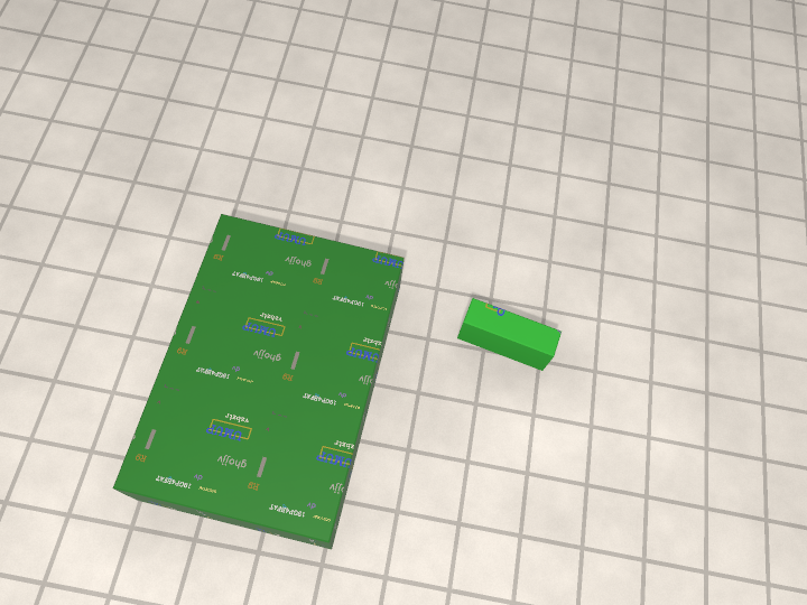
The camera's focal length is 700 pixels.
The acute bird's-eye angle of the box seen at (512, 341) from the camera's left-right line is 21 degrees.
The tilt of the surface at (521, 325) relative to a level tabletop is 0 degrees.
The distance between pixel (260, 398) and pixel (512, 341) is 6 inches.
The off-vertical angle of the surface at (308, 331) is 90 degrees.
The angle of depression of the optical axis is 66 degrees.
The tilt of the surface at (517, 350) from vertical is 0 degrees.
